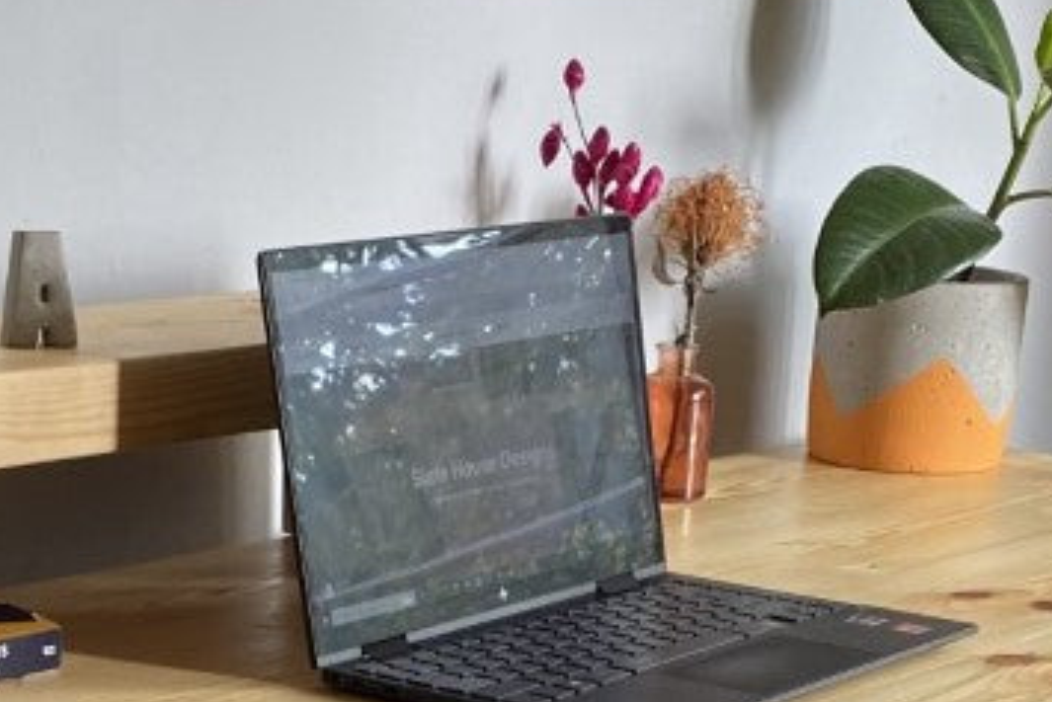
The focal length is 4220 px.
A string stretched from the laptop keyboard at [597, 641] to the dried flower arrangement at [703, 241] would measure 0.5 metres.
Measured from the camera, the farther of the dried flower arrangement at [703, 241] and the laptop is the dried flower arrangement.
